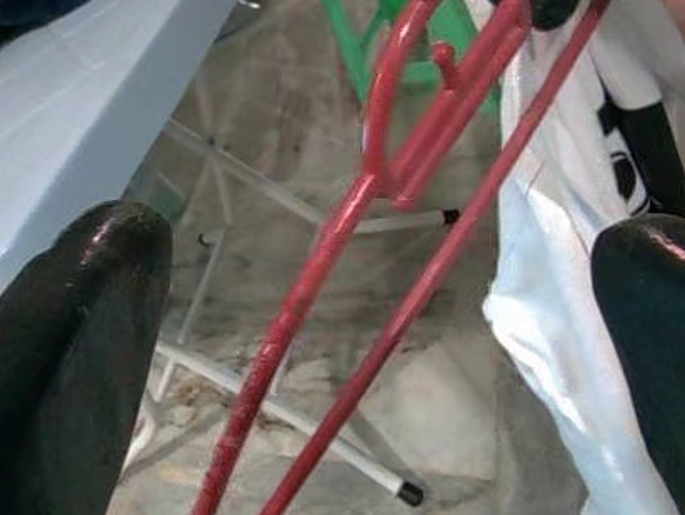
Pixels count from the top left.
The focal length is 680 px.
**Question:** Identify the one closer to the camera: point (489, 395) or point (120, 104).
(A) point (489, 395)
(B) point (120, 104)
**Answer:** B

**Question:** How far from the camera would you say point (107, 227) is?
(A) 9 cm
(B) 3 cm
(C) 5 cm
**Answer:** A

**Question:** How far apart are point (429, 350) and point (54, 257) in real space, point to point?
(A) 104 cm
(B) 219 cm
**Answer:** A

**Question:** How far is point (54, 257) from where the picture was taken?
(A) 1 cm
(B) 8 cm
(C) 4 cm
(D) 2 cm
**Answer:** B

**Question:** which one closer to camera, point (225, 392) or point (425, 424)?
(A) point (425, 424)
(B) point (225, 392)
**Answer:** A

